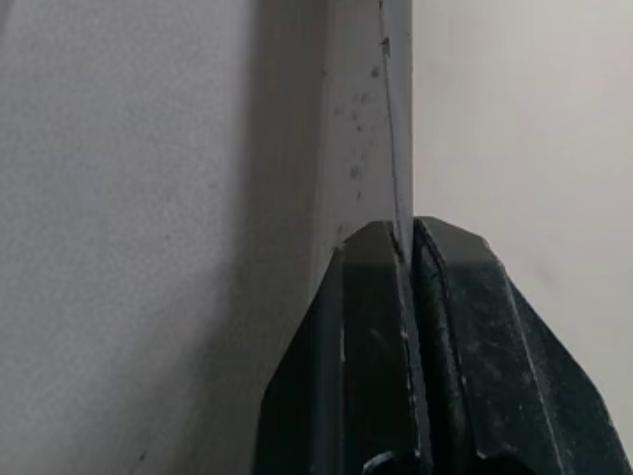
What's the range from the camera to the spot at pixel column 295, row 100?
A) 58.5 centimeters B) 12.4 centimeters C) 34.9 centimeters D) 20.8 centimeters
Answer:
B
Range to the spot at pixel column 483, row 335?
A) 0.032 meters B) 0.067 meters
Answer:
B
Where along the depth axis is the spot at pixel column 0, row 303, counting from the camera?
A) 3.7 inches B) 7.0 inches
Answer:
A
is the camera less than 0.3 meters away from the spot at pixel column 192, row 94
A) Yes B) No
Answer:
A
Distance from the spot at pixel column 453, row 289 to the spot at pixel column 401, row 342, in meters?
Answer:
0.009 meters
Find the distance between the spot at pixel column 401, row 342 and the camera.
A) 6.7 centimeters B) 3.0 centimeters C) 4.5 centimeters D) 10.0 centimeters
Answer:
A
